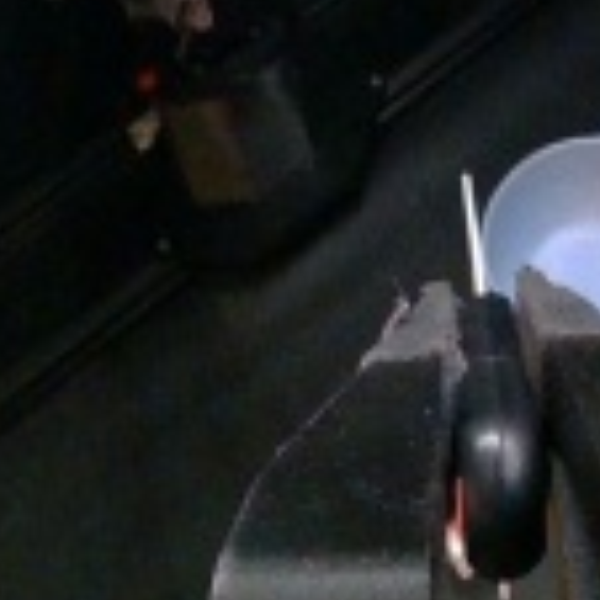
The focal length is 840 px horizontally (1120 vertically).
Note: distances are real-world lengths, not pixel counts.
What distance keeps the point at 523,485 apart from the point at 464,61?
0.629m

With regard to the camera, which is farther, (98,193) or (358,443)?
(98,193)

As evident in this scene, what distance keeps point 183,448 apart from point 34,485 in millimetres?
120

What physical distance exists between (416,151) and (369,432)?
0.589 meters

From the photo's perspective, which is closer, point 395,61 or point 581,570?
point 581,570

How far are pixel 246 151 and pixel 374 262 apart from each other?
113 mm

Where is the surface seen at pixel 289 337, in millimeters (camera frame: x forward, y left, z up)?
(613, 6, -20)

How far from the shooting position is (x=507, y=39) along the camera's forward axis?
700 mm

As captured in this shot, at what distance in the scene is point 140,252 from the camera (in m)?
0.725

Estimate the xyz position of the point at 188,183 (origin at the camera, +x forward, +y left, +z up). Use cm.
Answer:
(68.0, 8.6, 7.0)

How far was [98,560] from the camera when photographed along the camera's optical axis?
57.7 centimetres

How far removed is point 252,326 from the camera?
0.635 meters

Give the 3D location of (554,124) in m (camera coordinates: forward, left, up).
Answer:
(0.618, -0.196, 0.101)

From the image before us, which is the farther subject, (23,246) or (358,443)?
(23,246)

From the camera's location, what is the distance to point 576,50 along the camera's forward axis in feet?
2.154

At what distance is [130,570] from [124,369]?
145mm

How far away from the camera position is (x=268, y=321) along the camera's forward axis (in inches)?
24.90

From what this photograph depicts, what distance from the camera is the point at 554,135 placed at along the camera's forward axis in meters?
0.612

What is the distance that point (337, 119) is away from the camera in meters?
0.665

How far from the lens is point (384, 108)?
2.243 feet

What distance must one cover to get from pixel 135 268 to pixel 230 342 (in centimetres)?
12.1
